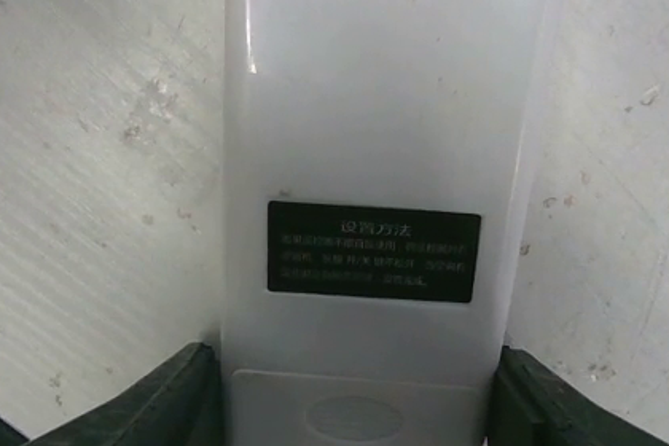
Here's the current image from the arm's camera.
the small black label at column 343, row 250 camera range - 5 in
